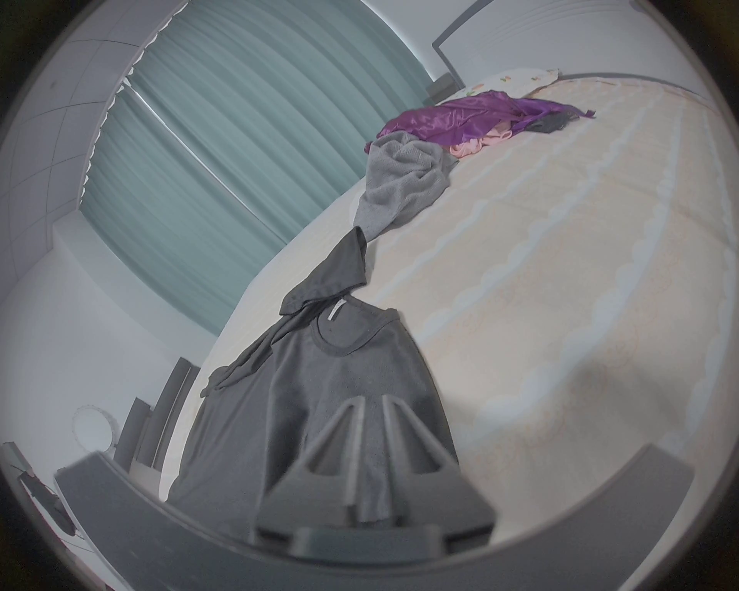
Q: At what distance from the camera does the spot at (328, 314) appear? Tell me briefly.
A: Depth: 9.9 inches.
Q: Guess how far the spot at (290, 264) is from the lens. Answer in a sentence.
A: I'd estimate 26.4 inches.
Q: Estimate the camera's range to the spot at (358, 259). Tell me briefly.
A: Close to 9.7 inches.
Q: please estimate depth for the spot at (256, 273)
Tell me briefly.
A: Maybe 66.4 inches.
Q: Work out how far the spot at (339, 262) is from the camera's viewpoint. Tell me briefly.
A: 10.1 inches, roughly.
